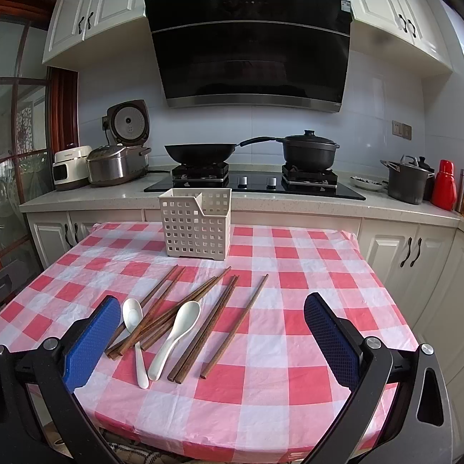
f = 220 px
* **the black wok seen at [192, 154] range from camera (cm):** 80.9
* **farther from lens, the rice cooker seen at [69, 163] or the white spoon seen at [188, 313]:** rice cooker
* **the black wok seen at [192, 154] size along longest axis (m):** 0.250
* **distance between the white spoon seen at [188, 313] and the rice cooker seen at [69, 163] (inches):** 41.3
